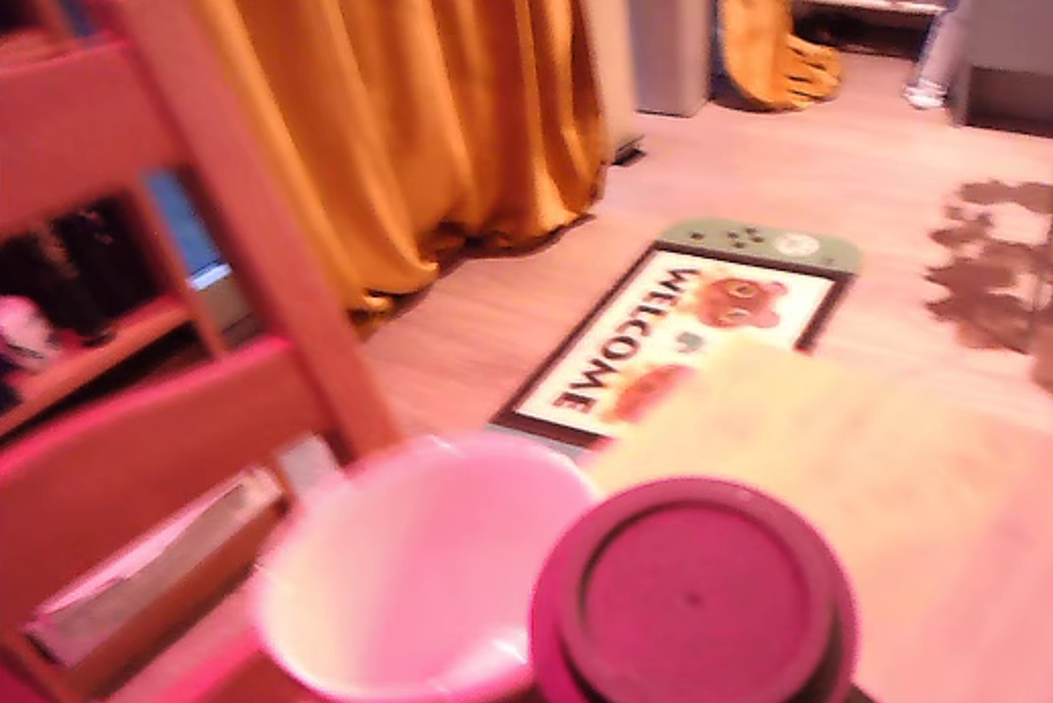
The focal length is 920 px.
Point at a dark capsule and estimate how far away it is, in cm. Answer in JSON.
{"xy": [691, 626], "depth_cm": 9.6}
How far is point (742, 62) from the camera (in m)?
2.366
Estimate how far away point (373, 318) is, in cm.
176.3
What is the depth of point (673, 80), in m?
2.321
